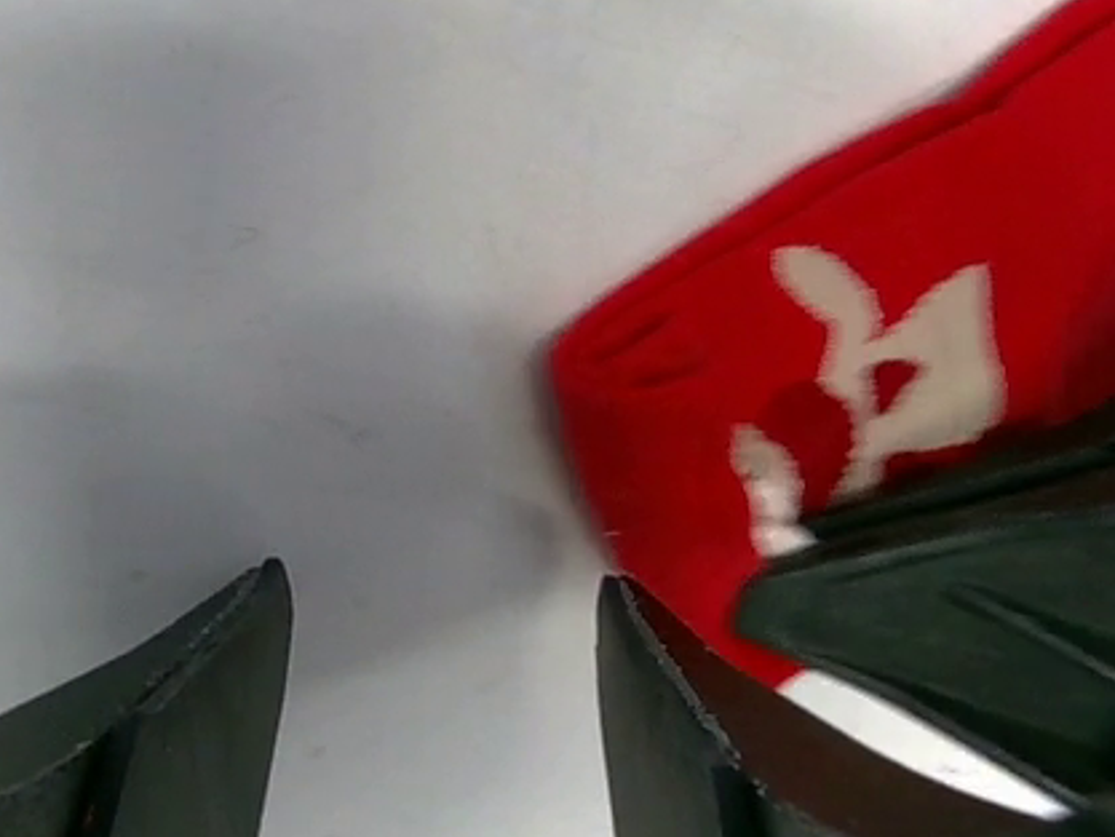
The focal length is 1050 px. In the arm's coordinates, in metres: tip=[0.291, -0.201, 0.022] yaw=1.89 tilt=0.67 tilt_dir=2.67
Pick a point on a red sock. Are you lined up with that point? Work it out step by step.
Red sock: pixel (993, 263)
Going straight down, the gripper lands at: (394, 547)
Error right in the picture ≈ 0.113 m
Error up in the picture ≈ 0.035 m
Picture right, in the arm's axes = (cos(yaw), sin(yaw)) = (cos(1.89), sin(1.89)) = (-0.314, 0.949)
Picture up, in the arm's axes = (-sin(yaw), cos(yaw)) = (-0.949, -0.314)
Move = error right * picture right + error up * picture up = 0.113 * (-0.314, 0.949) + 0.035 * (-0.949, -0.314) = (-0.069, 0.096) m
Target = tip + move = (0.291, -0.201) + (-0.069, 0.096) = (0.222, -0.105) m
Distance to move = sqrt((-0.069)^2 + 0.096^2) = 0.118 m
Lined up (within 0.02 m)? 0.118 >= 0.02, so no
